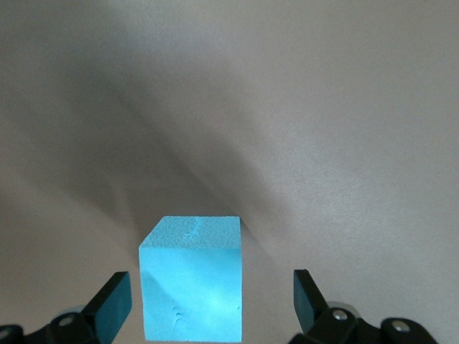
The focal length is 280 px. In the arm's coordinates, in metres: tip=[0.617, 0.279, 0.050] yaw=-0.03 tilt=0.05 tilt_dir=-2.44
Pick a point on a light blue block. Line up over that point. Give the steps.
Light blue block: pixel (190, 256)
Spot straight below the gripper: (212, 274)
Gap right in the picture ≈ -0.012 m
Gap up in the picture ≈ 0.014 m
Picture right, in the arm's axes = (cos(yaw), sin(yaw)) = (cos(-0.03), sin(-0.03)) = (1.000, -0.030)
Picture up, in the arm's axes = (-sin(yaw), cos(yaw)) = (0.030, 1.000)
Move = gap right · picture right + gap up · picture up = -0.012 · (1.000, -0.030) + 0.014 · (0.030, 1.000) = (-0.012, 0.014) m
Target = tip + move = (0.617, 0.279) + (-0.012, 0.014) = (0.605, 0.293) m
Distance to move = √((-0.012)² + 0.014²) = 0.018 m
Lined up already (within 0.02 m)? 0.018 < 0.02, so yes
